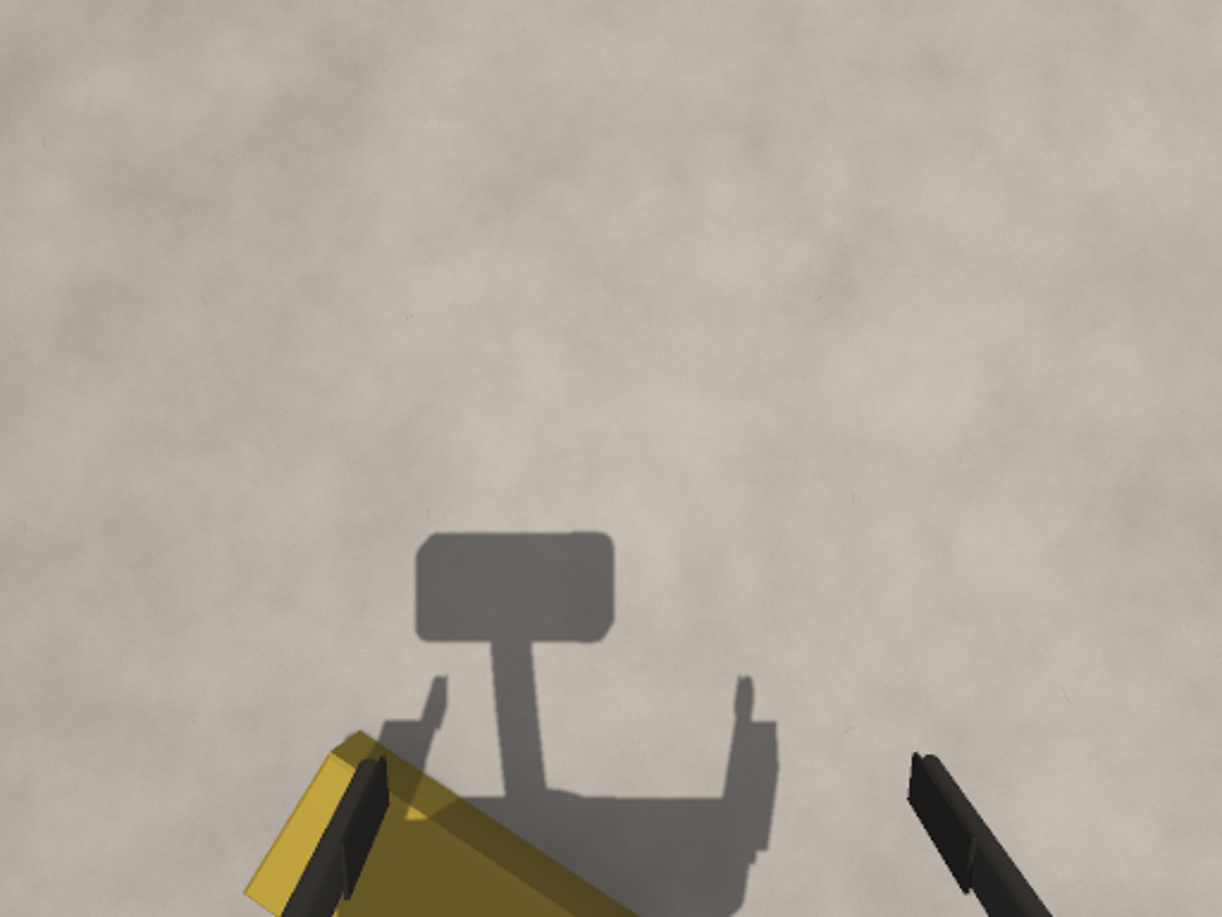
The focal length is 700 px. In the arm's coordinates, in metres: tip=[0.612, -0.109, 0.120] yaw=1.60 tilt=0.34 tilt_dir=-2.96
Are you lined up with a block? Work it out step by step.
Block: at (423, 853)
Going straight down, the gripper lands at: (646, 660)
Error right in the picture ~ -0.075 m
Error up in the picture ~ -0.058 m
Picture right, in the arm's axes = (cos(yaw), sin(yaw)) = (cos(1.60), sin(1.60)) = (-0.029, 1.000)
Picture up, in the arm's axes = (-sin(yaw), cos(yaw)) = (-1.000, -0.029)
Move = error right * picture right + error up * picture up = -0.075 * (-0.029, 1.000) + (-0.058) * (-1.000, -0.029) = (0.060, -0.073) m
Target = tip + move = (0.612, -0.109) + (0.060, -0.073) = (0.672, -0.182) m
Length of the move = sqrt(0.060**2 + (-0.073)**2) = 0.094 m
Lined up (within 0.02 m)? 0.094 >= 0.02, so no
